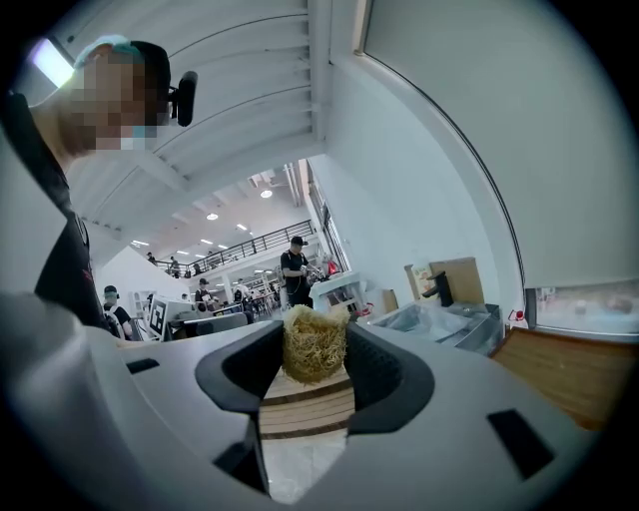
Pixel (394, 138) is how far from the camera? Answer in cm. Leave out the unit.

73.6

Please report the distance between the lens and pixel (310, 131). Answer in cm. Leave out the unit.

177.4

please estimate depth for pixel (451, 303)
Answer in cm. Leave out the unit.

55.9

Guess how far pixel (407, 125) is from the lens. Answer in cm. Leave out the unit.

59.6

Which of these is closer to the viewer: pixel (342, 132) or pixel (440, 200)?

pixel (440, 200)

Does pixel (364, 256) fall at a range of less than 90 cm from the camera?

no

